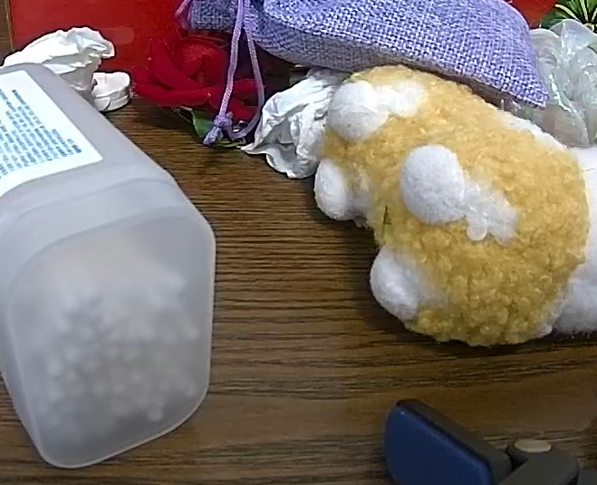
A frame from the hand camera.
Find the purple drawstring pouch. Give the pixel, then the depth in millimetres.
[367, 7], 210 mm

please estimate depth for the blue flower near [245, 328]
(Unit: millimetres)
There isn't a blue flower in this view.

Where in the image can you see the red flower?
[184, 70]

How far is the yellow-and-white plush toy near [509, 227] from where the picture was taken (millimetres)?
Roughly 158 mm.

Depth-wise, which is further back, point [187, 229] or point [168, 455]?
Point [168, 455] is further away.

